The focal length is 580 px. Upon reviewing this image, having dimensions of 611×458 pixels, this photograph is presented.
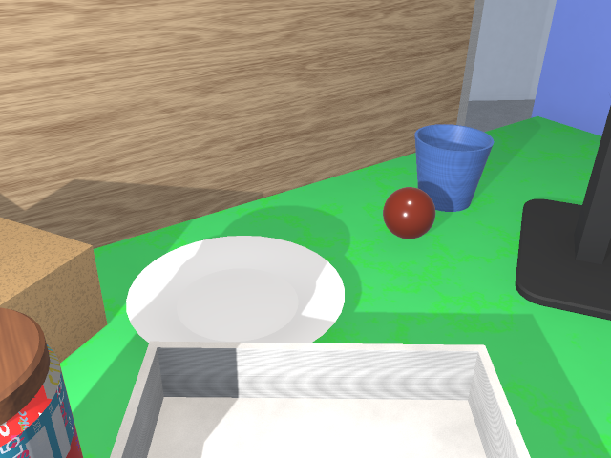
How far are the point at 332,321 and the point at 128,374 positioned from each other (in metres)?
0.168

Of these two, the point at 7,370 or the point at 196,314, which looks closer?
the point at 7,370

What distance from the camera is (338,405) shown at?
0.427 meters

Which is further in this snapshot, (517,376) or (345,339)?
(345,339)

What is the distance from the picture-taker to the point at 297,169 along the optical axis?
991mm

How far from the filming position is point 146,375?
1.261 ft

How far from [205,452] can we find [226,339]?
0.373ft

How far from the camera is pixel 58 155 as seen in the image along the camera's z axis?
0.741 meters

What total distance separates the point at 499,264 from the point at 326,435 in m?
0.292

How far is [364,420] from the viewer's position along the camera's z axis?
416mm

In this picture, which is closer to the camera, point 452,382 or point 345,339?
point 452,382

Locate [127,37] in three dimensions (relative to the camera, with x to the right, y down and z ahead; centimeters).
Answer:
(-22.3, -24.0, 73.2)

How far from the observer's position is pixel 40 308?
1.416 feet

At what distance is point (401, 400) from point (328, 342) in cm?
8.5

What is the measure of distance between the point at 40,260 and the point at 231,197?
0.500m

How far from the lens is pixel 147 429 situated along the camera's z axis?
0.385m

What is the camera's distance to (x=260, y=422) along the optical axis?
41.3 cm

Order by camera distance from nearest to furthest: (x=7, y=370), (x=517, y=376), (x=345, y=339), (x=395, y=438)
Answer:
1. (x=7, y=370)
2. (x=395, y=438)
3. (x=517, y=376)
4. (x=345, y=339)

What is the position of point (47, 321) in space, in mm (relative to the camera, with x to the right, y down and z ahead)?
(-195, 69, 441)

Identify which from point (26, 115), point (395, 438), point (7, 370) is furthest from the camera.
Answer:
point (26, 115)

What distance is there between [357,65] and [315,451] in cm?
72.6

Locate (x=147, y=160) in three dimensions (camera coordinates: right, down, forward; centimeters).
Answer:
(-22.1, -9.6, 81.8)

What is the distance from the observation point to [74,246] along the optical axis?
0.463 m
